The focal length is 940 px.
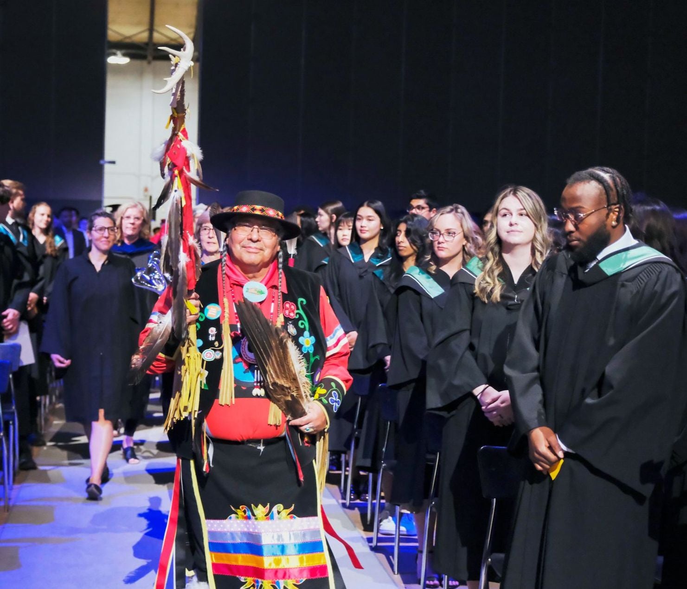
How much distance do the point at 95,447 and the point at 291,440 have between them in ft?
11.8

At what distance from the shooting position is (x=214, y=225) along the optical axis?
3.84m

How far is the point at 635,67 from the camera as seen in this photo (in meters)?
14.6

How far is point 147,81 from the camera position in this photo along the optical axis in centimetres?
1577

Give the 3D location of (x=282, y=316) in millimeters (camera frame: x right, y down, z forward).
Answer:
(-245, 88, 3750)

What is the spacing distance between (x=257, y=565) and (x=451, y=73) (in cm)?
1191

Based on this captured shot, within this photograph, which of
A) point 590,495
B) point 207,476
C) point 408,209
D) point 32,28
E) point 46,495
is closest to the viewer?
point 590,495

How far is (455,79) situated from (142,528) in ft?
33.7

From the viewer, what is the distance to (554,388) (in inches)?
128

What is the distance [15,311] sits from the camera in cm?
705

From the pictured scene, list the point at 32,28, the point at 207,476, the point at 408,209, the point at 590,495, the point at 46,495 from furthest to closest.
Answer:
the point at 32,28 > the point at 408,209 > the point at 46,495 > the point at 207,476 > the point at 590,495

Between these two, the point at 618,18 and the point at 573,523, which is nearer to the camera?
the point at 573,523

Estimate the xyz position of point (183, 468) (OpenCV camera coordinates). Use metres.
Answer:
(-0.64, 0.69, 3.73)

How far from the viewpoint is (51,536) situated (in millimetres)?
5723

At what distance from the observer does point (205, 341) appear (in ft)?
12.0

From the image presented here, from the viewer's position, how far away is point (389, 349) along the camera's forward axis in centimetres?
623

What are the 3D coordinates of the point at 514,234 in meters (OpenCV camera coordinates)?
(0.77, -0.27, 4.21)

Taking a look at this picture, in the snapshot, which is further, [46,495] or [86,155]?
[86,155]

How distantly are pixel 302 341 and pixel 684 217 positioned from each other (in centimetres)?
184

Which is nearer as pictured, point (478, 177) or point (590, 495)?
point (590, 495)

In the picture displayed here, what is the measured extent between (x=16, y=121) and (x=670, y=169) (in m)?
10.0

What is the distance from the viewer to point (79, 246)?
11.3 m

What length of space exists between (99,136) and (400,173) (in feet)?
15.1
